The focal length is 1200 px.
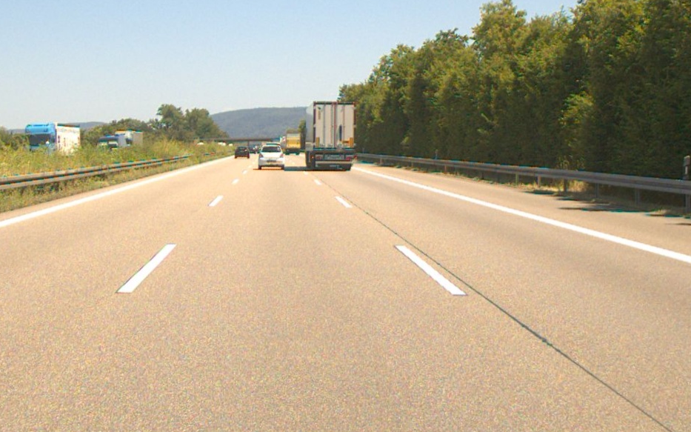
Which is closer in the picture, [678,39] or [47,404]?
[47,404]

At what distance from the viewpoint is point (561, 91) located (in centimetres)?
5023

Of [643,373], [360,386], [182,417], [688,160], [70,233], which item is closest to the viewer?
[182,417]

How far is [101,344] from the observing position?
30.1ft

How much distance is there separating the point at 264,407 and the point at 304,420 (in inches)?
14.8

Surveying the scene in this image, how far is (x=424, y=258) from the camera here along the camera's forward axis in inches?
651

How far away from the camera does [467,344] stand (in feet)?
31.0

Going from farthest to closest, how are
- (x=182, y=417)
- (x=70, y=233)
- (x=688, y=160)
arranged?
1. (x=688, y=160)
2. (x=70, y=233)
3. (x=182, y=417)

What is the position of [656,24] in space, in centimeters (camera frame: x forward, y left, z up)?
(3554, -921, 541)

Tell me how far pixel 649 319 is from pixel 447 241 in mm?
8716

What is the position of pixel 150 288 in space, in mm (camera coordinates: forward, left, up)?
(12696, 2067, -734)

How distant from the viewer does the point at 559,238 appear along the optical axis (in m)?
20.2

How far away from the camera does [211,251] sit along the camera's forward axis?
17333 mm

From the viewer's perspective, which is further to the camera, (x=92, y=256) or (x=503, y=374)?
(x=92, y=256)

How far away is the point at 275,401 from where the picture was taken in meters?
7.31

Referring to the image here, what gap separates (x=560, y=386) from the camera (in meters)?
7.78

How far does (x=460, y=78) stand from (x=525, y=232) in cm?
5505

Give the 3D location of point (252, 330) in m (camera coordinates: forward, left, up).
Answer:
(10.00, 0.77, -0.91)

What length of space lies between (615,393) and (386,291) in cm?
529

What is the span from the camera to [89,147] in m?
45.4

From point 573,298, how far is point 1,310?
5.64m

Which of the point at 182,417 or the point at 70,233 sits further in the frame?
the point at 70,233

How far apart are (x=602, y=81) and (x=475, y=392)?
35.0 m
